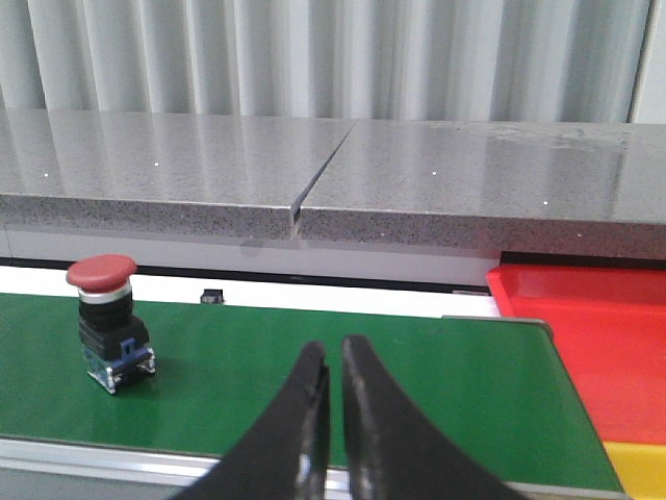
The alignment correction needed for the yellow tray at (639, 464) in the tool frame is 19 cm to the right and 17 cm down.
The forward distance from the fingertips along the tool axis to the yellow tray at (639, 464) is 15 cm.
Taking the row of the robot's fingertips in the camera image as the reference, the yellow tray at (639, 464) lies below it.
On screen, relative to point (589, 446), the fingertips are higher.
